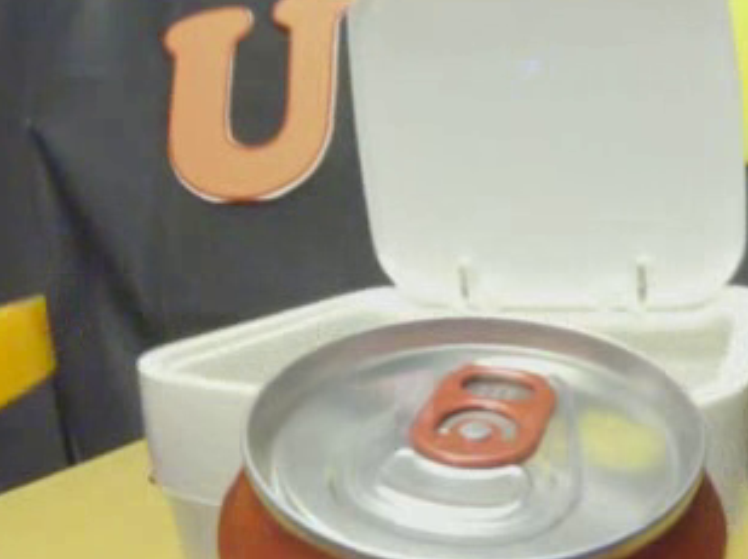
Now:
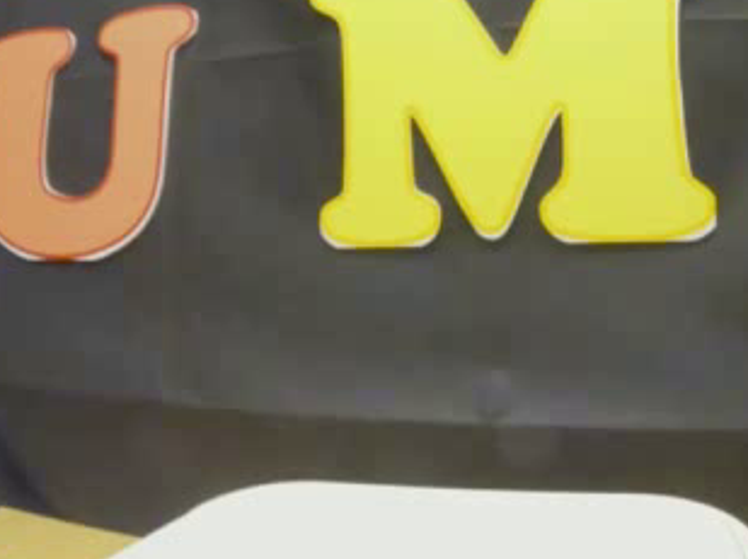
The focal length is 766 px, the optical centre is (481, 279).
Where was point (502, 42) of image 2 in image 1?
hidden
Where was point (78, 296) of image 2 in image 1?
[255, 232]
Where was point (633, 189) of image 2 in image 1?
[732, 121]
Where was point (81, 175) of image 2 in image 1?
[260, 128]
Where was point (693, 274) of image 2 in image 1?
out of view
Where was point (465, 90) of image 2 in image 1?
hidden
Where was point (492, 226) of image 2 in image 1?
hidden
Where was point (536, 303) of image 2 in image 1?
hidden
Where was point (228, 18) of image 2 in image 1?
out of view
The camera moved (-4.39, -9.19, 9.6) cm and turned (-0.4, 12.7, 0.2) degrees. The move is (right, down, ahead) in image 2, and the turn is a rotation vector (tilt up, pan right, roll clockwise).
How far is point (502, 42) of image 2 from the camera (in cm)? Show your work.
In image 1: hidden, so can't triangulate
Estimated depth ≈ 62.9 cm
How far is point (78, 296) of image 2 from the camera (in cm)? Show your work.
In image 1: (255, 232)
Lens distortion: too large to triangulate
Estimated depth ≈ 75.1 cm
